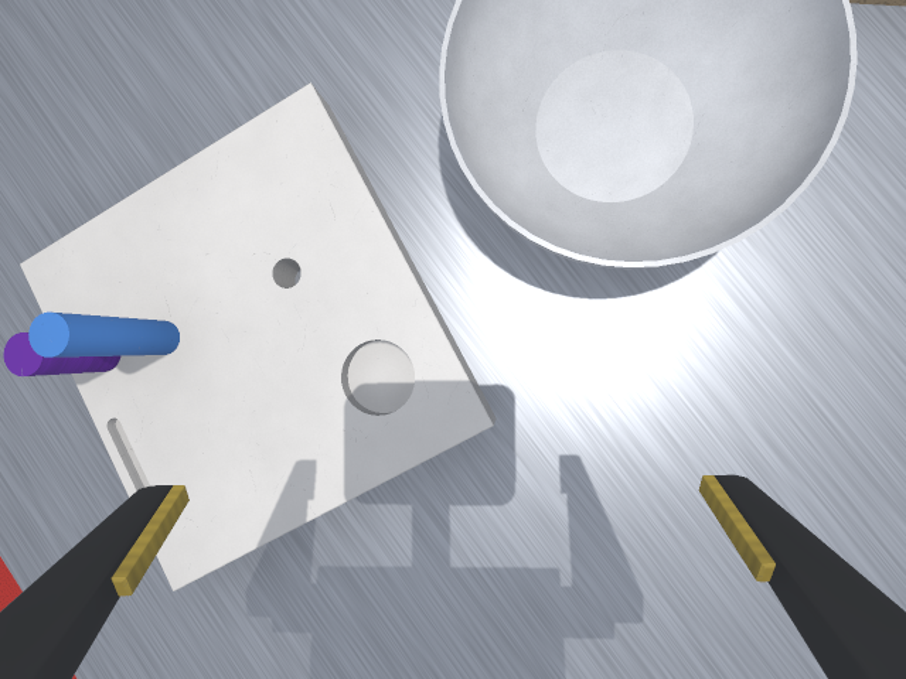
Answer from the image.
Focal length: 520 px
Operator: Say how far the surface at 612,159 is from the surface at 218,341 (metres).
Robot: 0.202
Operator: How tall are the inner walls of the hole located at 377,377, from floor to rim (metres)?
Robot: 0.009
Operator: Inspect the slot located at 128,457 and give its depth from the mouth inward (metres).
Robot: 0.005
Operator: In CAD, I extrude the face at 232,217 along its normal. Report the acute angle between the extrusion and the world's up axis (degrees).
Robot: 0
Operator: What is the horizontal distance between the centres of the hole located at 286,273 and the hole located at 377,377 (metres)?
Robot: 0.065
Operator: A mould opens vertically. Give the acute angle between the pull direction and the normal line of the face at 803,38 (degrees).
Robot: 67
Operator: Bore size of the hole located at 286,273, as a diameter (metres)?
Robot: 0.014
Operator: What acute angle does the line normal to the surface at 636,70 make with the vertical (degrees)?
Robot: 0
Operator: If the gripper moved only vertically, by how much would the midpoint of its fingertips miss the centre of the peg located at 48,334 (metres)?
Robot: 0.157
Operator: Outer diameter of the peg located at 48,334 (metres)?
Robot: 0.016
